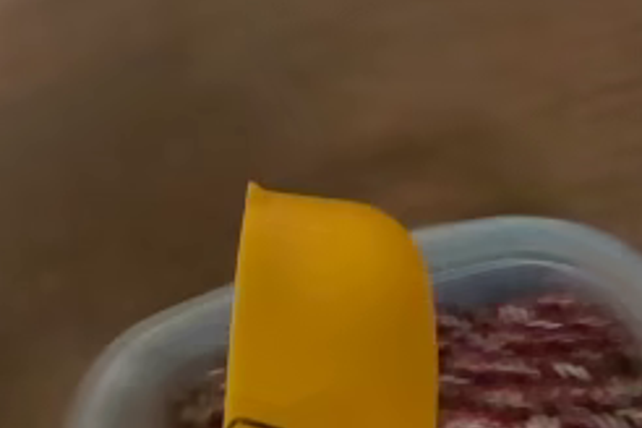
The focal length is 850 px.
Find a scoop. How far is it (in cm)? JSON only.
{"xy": [335, 319], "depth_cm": 12.3}
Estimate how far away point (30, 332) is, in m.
0.341
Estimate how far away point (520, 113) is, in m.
0.283
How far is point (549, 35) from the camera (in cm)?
28.7
